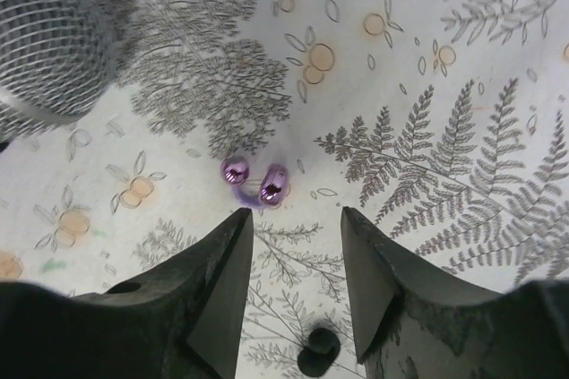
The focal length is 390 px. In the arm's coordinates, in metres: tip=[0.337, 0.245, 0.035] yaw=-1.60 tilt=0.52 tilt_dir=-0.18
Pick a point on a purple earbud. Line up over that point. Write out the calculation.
Purple earbud: at (273, 185)
Where the gripper would land: (291, 187)
Offset right in the image ≈ -0.008 m
Offset up in the image ≈ 0.006 m
Image right, in the arm's axes = (cos(yaw), sin(yaw)) = (cos(-1.60), sin(-1.60)) = (-0.029, -1.000)
Image up, in the arm's axes = (-sin(yaw), cos(yaw)) = (1.000, -0.029)
Move = offset right × image right + offset up × image up = -0.008 × (-0.029, -1.000) + 0.006 × (1.000, -0.029) = (0.006, 0.008) m
New position = tip + move = (0.337, 0.245) + (0.006, 0.008) = (0.343, 0.253) m
Distance to move = √(0.006² + 0.008²) = 0.010 m
Already lined up (within 0.02 m)? 0.010 < 0.02, so yes
